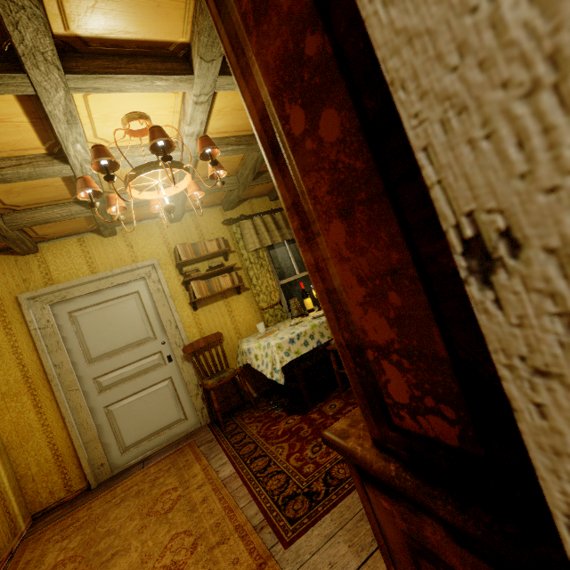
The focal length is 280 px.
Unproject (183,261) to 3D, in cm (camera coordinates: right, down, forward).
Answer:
(-137, -32, 382)

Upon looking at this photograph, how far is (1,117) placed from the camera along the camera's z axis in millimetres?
1698

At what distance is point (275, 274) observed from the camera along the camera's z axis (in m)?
4.67

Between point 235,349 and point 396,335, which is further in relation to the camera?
point 235,349

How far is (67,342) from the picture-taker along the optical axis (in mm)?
3426

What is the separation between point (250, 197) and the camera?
467cm

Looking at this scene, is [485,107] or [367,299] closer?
[485,107]

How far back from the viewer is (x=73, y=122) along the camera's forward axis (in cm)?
177

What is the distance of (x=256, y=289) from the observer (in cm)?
433

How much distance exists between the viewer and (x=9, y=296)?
3230mm

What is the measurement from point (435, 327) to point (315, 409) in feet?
9.71

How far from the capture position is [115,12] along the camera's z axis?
4.56 ft

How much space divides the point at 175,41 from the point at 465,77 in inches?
80.5

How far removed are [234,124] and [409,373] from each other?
275 cm

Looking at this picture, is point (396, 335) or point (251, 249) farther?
point (251, 249)

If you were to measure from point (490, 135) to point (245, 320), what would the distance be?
167 inches

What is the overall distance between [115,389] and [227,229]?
2650 millimetres

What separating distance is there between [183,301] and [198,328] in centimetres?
43

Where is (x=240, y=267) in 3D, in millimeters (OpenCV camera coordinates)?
(-688, -271, 4445)

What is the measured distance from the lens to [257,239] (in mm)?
4414

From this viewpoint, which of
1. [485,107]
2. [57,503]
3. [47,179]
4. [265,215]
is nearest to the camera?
[485,107]

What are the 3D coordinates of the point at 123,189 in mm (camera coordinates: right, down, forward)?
(-1692, -1002, 2982)

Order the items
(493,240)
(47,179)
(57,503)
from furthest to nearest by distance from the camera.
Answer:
(57,503) > (47,179) > (493,240)
